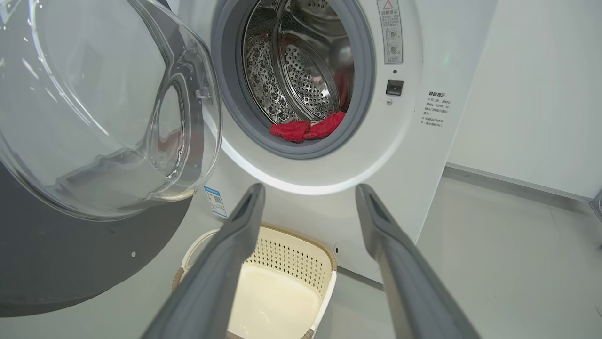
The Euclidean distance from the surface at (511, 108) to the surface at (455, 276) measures 54.2 centimetres.
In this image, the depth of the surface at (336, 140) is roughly 40.4 centimetres.
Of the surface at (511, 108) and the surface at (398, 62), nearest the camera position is the surface at (398, 62).
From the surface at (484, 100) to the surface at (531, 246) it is 44.8 centimetres.
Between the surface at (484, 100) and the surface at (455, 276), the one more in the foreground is the surface at (455, 276).
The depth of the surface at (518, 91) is 65.6 centimetres.
